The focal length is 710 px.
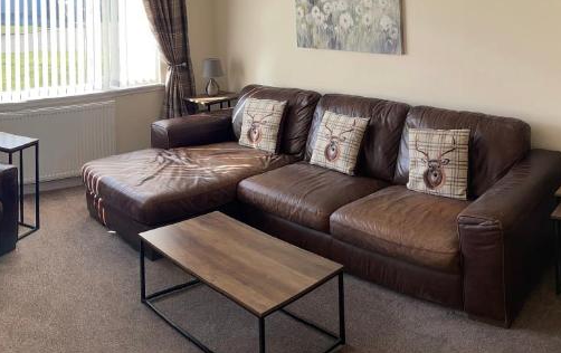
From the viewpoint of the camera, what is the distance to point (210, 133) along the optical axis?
5412mm

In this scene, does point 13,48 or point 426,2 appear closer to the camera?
point 426,2

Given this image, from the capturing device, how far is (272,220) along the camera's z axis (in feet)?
14.0

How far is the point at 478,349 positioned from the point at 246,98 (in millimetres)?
2977

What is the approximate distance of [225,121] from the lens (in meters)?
5.50

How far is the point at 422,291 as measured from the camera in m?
3.49

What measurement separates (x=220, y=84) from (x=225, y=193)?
2246 millimetres

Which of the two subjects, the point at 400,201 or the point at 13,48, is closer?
the point at 400,201

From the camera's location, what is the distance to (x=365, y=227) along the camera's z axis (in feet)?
12.1

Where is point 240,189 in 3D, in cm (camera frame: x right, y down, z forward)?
(-25, 8, 441)

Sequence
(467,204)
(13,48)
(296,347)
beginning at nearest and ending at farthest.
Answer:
(296,347) < (467,204) < (13,48)

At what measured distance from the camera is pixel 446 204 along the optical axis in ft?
12.6

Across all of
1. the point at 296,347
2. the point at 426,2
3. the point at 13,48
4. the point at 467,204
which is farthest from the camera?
the point at 13,48

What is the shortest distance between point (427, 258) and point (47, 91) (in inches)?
139

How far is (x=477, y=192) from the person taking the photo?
13.2 feet

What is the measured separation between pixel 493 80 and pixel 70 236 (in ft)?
9.43

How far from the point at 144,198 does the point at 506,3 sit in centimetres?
242

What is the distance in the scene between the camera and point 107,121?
5784 mm

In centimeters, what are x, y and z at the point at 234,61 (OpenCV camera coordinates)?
(-41, -102, 623)

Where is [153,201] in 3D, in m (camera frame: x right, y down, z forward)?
(-0.74, 0.14, 4.11)

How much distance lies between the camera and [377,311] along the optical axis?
352cm

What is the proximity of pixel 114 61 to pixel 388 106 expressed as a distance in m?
2.48
